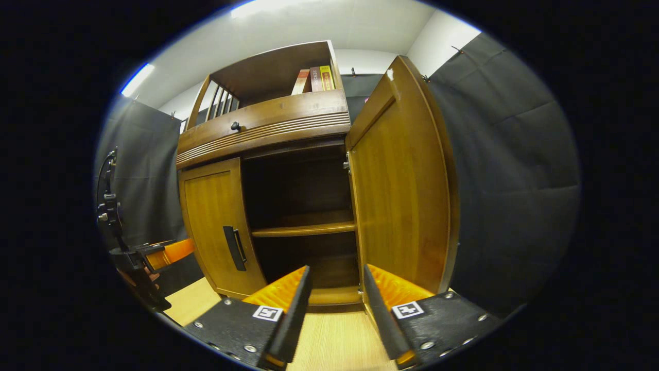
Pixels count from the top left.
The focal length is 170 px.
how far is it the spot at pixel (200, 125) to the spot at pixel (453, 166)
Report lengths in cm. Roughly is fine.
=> 64
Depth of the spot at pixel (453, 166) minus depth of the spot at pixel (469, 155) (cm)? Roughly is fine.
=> -65
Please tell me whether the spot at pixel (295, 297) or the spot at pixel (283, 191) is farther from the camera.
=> spot at pixel (283, 191)
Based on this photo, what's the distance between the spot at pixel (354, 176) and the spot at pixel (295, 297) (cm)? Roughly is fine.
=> 29
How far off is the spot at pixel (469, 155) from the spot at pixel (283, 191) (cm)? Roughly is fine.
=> 111
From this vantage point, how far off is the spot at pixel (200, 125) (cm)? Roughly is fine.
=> 38
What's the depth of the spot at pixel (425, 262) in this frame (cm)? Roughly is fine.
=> 10
